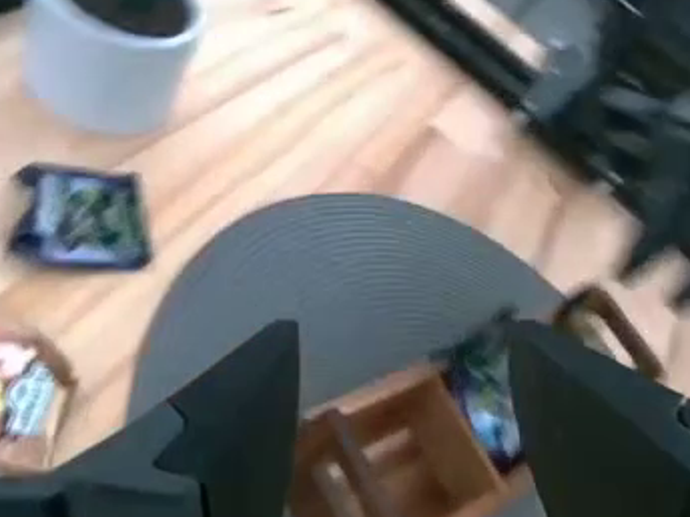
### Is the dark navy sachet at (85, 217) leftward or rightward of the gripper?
For the dark navy sachet at (85, 217), it's left.

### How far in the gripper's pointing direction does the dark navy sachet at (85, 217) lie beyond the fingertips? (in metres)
About 0.238 m, forward only.

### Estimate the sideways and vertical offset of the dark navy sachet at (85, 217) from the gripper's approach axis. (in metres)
Move 0.154 m left and 0.053 m down.

